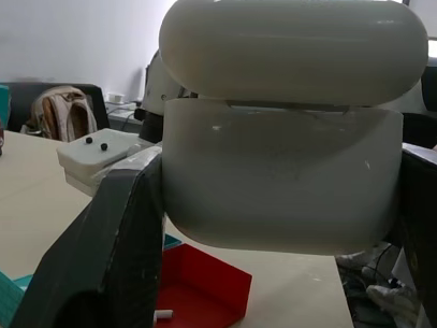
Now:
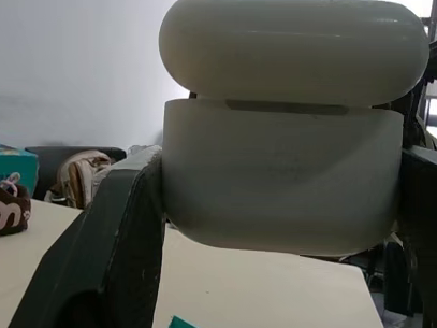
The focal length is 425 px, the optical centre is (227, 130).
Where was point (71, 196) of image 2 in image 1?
[46, 129]
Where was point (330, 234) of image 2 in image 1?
on the gripper
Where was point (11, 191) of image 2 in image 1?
out of view
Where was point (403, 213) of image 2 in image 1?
on the gripper
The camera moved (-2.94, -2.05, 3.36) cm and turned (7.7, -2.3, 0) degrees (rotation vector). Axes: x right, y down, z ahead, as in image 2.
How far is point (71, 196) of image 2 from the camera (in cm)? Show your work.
In image 1: (46, 129)
Lens distortion: small
Without the rotation = (46, 129) rotated by (-7.7, 2.3, 0) degrees = (64, 186)
Disparity in y = 186 - 196 = -10 px
Pixels from centre = 186 - 130 = 56 px
Depth = (focal length * move down - pixels from centre * move ahead) / disparity = (425 * (-2.05) - 56 * 3.36) / (-10) = (-871.25 - 188.16) / (-10) = -1059.41 / (-10) = 105.9 cm
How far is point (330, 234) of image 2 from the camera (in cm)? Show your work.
In image 1: it moves with the camera, so can't triangulate
Estimated depth ~ 8.7 cm
